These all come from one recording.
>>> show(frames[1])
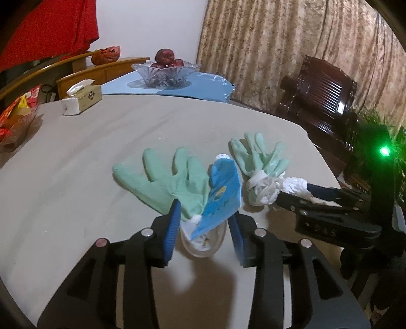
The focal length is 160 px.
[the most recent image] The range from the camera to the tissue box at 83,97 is 30.1 centimetres.
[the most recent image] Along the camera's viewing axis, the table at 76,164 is 18.5 centimetres out.
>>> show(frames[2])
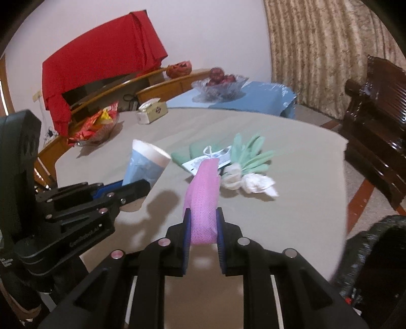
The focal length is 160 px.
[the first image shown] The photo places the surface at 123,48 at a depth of 109.0 centimetres.
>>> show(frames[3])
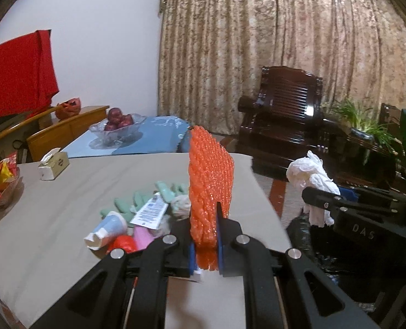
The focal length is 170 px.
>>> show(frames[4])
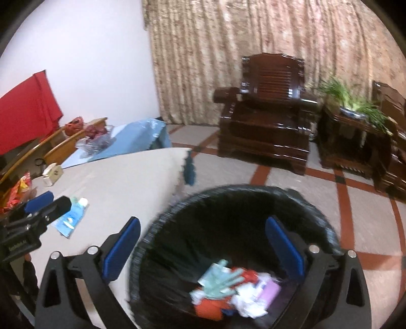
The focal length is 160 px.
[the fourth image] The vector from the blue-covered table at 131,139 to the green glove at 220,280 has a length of 76.1 centimetres.
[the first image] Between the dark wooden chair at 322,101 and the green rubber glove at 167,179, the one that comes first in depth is the green rubber glove.
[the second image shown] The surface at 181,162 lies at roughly 32.8 centimetres from the camera.
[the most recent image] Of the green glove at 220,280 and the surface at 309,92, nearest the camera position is the green glove at 220,280.
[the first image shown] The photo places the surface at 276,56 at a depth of 146.9 centimetres.
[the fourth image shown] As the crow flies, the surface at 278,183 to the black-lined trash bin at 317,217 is 90.2 centimetres.
